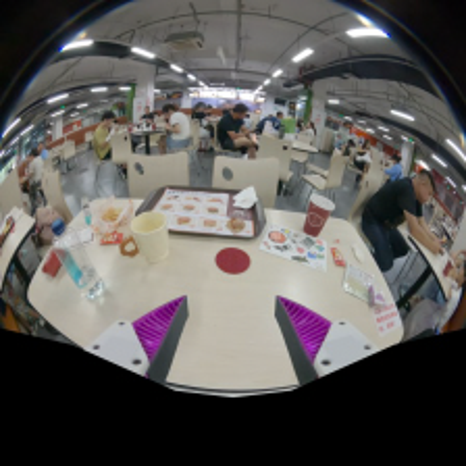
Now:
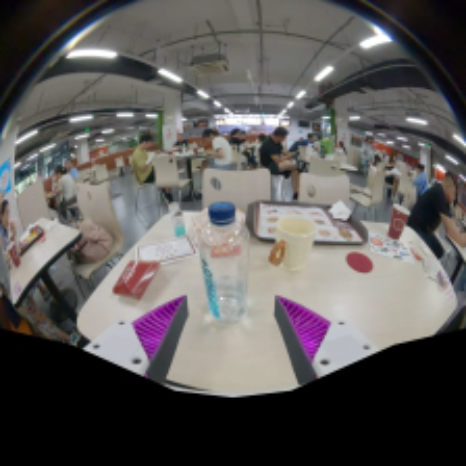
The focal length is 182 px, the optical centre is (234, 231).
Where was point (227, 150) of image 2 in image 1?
[184, 126]
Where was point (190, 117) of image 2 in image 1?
[164, 89]
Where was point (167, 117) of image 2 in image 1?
[139, 90]
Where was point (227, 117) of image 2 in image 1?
[202, 90]
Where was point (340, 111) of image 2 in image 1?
[318, 93]
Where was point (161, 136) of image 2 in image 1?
[131, 108]
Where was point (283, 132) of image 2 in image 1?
[243, 109]
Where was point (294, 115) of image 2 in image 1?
[271, 92]
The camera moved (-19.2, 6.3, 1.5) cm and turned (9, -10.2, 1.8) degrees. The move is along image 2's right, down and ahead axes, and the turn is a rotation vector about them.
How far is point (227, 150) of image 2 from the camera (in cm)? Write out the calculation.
Same point in image 1: (184, 126)
Lens distortion: too large to triangulate
Depth ≈ 257.1 cm
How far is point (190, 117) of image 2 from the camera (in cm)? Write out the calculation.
Same point in image 1: (164, 89)
Lens distortion: too large to triangulate
Depth ≈ 640.0 cm
